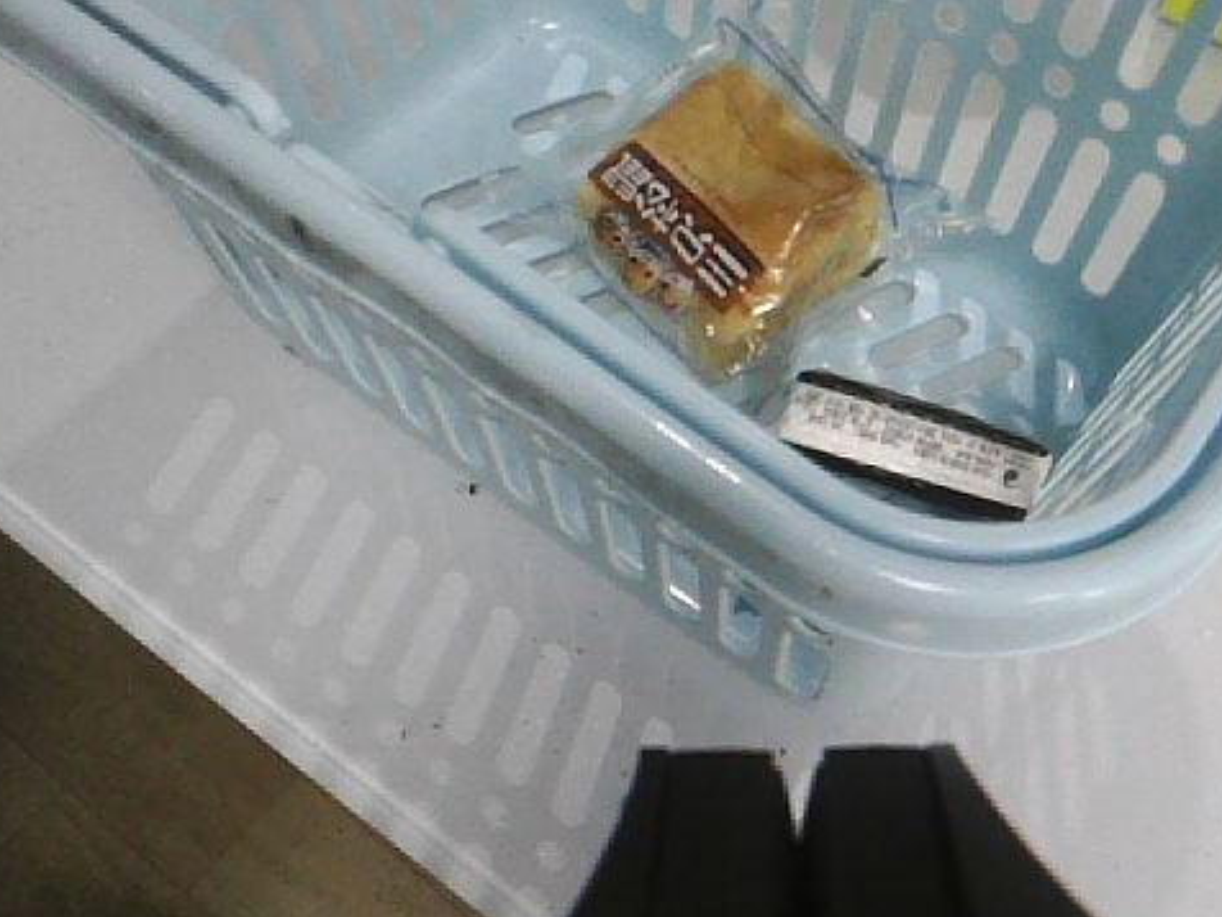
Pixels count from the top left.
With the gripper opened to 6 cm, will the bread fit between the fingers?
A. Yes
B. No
B. No
